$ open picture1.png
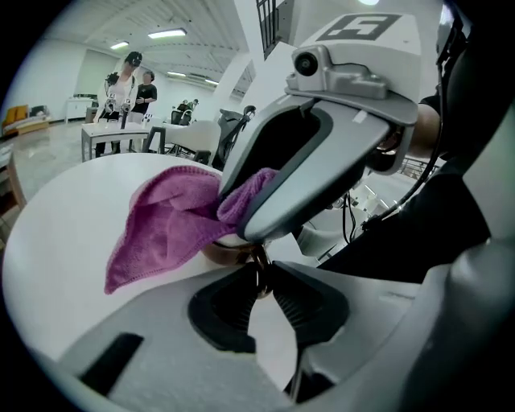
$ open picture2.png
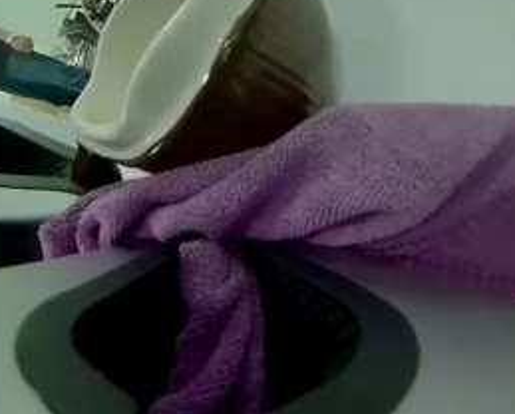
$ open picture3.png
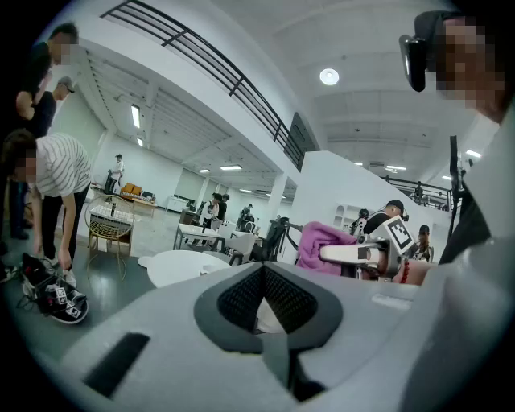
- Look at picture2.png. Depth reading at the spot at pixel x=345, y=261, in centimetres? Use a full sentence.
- The camera sees the spot at pixel x=345, y=261 at a depth of 9 centimeters.
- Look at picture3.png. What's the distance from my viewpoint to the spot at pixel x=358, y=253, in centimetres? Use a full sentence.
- Measured from the camera, the spot at pixel x=358, y=253 is 14 centimeters away.
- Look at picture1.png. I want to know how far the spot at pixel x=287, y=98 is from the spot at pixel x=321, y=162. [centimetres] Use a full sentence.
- The straight-line distance between the spot at pixel x=287, y=98 and the spot at pixel x=321, y=162 is 9 centimeters.
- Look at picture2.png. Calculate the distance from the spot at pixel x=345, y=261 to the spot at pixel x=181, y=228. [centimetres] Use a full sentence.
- The segment joining the spot at pixel x=345, y=261 and the spot at pixel x=181, y=228 has a length of 5 centimeters.
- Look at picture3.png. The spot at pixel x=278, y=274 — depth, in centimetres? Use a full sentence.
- Measured from the camera, the spot at pixel x=278, y=274 is 9 centimeters away.
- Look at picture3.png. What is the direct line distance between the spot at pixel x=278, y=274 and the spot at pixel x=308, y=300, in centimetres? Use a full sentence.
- Between the spot at pixel x=278, y=274 and the spot at pixel x=308, y=300, the distance is 3 centimeters.
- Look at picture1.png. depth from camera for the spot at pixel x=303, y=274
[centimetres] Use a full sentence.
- The photo places the spot at pixel x=303, y=274 at a depth of 6 centimeters.
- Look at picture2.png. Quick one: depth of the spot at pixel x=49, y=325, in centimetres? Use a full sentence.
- The spot at pixel x=49, y=325 appears at a camera distance of 6 centimeters.
